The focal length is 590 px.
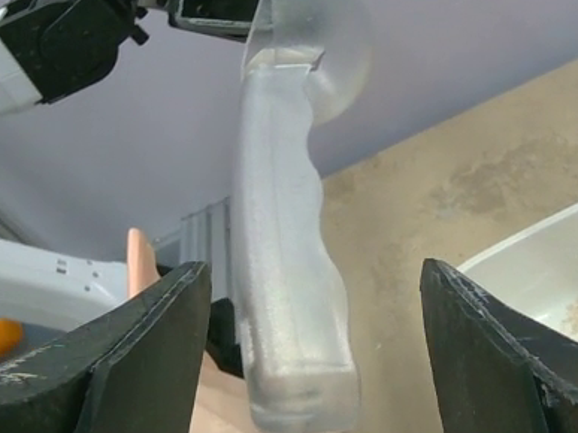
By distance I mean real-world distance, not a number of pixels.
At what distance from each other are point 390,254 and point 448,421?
1.751ft

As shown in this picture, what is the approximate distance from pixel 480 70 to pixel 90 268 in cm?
53.1

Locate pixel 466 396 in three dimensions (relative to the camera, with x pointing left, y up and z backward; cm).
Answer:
(-3.0, -3.0, -9.7)

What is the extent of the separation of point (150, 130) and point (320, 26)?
0.62 m

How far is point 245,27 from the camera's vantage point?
10.66 inches

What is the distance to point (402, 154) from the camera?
742 mm

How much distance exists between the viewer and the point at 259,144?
150mm

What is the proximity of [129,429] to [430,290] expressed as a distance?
0.07 m

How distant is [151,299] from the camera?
0.375 ft

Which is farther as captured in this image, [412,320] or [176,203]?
[176,203]

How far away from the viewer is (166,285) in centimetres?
12.4

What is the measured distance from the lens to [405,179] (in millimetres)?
707

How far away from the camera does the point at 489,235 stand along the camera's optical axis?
0.59m

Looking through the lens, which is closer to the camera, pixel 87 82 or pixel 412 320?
pixel 87 82

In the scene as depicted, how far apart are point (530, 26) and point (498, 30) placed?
1.72 inches

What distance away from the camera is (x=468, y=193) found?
2.110ft

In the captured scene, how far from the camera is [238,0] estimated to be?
27.2cm

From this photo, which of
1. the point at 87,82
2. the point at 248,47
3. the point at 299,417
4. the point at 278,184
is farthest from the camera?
the point at 87,82

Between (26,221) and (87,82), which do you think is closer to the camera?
(87,82)

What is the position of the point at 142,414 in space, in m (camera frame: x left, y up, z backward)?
(0.023, -0.031, -0.093)

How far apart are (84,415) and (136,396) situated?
0.76 inches

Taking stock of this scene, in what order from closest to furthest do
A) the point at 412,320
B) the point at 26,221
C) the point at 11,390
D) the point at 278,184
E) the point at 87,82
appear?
the point at 11,390 → the point at 278,184 → the point at 87,82 → the point at 412,320 → the point at 26,221

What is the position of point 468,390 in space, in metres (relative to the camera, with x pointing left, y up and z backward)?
(-0.030, -0.029, -0.096)
